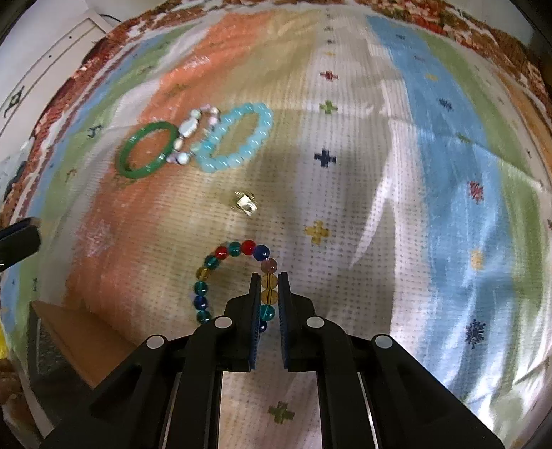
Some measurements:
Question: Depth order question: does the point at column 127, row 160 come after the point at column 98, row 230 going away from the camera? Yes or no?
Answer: Yes

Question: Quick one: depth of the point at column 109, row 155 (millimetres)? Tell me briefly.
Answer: The depth is 198 millimetres.

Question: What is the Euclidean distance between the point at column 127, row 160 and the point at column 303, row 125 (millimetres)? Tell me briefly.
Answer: About 184 millimetres apart.

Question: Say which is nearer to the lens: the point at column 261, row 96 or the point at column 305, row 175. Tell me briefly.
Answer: The point at column 305, row 175 sits closer.

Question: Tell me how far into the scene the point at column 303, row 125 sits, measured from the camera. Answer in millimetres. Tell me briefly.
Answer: Its depth is about 168 millimetres.

